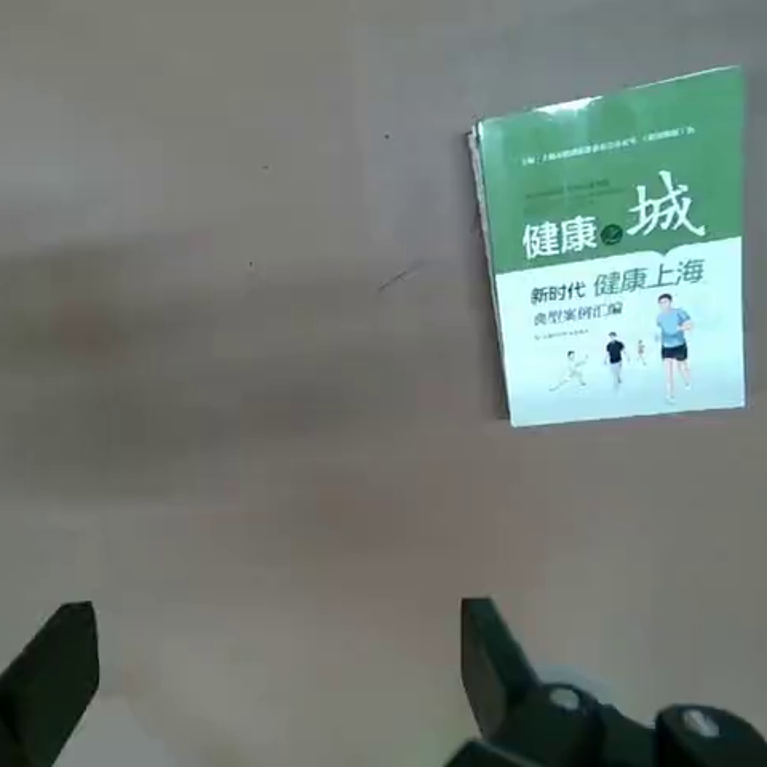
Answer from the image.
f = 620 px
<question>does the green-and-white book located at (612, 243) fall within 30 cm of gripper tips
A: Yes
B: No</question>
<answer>B</answer>
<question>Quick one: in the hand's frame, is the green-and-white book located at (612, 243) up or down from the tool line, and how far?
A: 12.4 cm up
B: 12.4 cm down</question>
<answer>A</answer>
